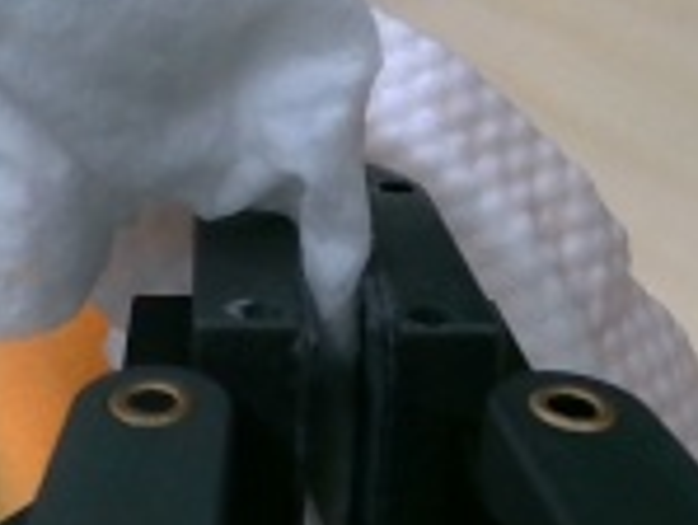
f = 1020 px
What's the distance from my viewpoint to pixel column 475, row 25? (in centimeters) It's about 36.1 centimeters away.
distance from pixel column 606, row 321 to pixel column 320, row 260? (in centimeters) ~4.6 centimeters
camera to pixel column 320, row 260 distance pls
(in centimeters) It's about 9.0 centimeters away.
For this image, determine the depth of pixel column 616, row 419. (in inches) 2.8 inches from the camera.
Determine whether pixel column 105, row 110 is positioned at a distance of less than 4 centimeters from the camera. no
